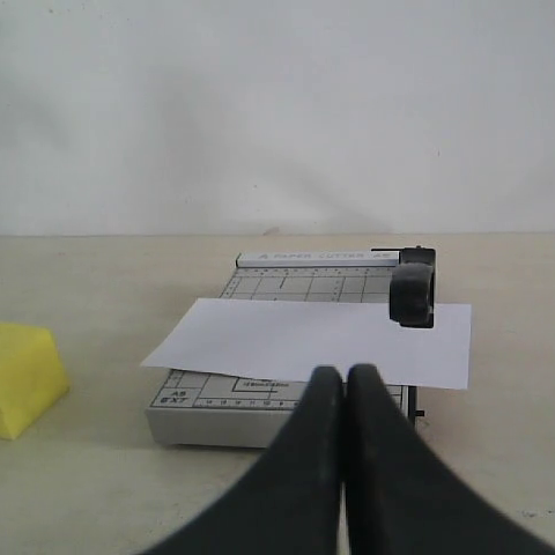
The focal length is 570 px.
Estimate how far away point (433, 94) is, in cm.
62.7
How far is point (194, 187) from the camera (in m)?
0.73
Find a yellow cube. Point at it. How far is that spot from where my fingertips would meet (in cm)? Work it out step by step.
Where the fingertips would meet: pixel (344, 404), depth ≈ 12.0 cm
Yellow cube: pixel (23, 380), depth ≈ 43.3 cm
Forward = object depth − fingertip depth = 43.3 − 12.0 = 31.3 cm
Right of the fingertips ≈ -24.3 cm
Down from the fingertips ≈ 6.4 cm
Straight-line distance = √(forward² + right² + down²) = √(31.3² + (-24.3)² + 6.4²) = 40.1 cm
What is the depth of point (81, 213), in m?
0.77
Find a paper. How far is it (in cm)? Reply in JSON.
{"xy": [258, 340], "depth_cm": 45.3}
